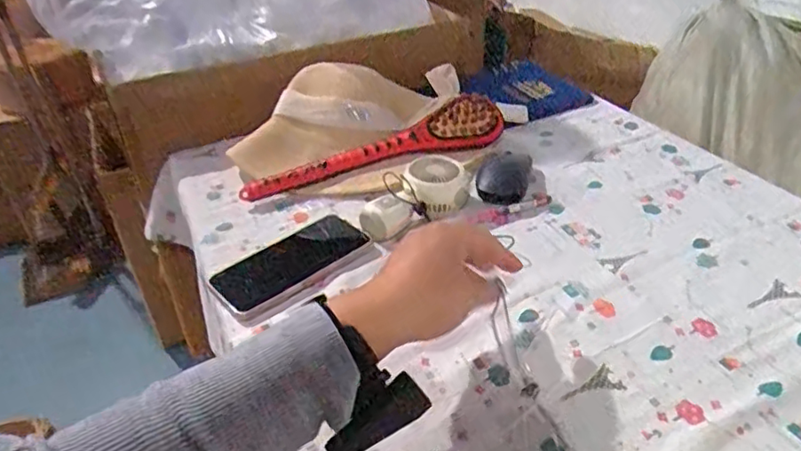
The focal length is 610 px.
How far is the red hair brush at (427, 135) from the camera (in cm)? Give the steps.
Edges: (243, 186), (503, 124)
Real size across the view ≈ 32.6 cm
Apparent size = √((503 - 243)² + (186 - 124)²) = 267 px
Distance = focal length × real size / apparent size = 610 × 32.6 / 267 = 74.5 cm
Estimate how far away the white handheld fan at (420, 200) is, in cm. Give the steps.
Edges: (359, 220), (470, 173)
Real size across the view ≈ 13.0 cm
Apparent size = √((470 - 359)² + (220 - 173)²) = 121 px
Distance = focal length × real size / apparent size = 610 × 13.0 / 121 = 65.5 cm
